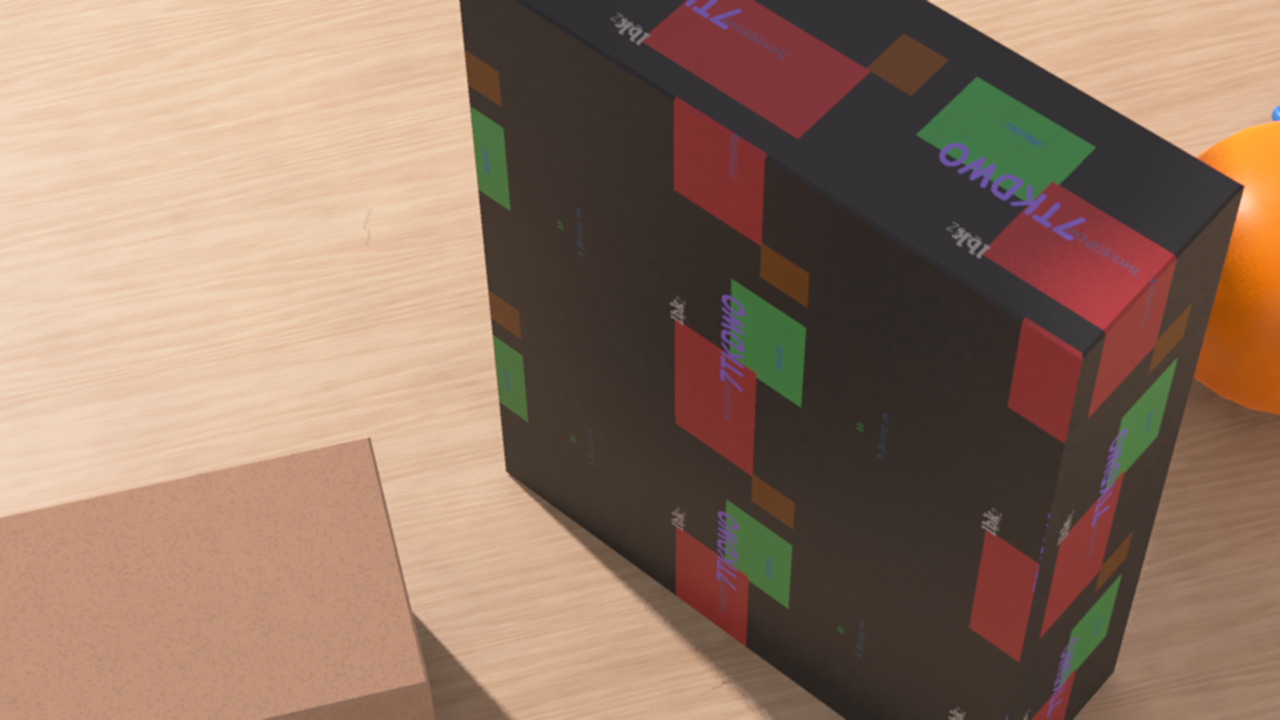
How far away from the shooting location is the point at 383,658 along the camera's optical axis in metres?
0.620

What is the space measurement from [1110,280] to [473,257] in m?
0.303

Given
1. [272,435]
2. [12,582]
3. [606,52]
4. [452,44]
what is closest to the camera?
[606,52]

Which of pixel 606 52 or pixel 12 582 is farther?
pixel 12 582

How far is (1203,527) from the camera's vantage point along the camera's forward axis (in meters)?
0.731

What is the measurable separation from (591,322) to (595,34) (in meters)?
0.102

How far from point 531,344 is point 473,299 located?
0.106m

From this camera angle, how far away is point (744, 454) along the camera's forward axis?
0.637 m

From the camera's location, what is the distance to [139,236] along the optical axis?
2.614 ft

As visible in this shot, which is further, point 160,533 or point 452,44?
point 452,44

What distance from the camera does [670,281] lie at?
0.606 meters

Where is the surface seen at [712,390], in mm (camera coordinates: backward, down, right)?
(-627, 7, 17)

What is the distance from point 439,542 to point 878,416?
18.9cm

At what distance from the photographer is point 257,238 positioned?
79.6 centimetres

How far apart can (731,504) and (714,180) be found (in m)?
0.121

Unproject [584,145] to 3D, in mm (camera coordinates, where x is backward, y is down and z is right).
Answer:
(-593, -48, -13)

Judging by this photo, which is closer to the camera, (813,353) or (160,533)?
(813,353)

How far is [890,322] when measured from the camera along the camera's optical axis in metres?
0.553

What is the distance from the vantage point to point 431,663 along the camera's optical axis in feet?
2.324

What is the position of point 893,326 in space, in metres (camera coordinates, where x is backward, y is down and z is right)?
(-0.553, -0.007, 0.053)

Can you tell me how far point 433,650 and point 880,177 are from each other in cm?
23.2

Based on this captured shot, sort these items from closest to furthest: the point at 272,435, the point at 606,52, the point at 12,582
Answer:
the point at 606,52, the point at 12,582, the point at 272,435

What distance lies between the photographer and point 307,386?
763mm
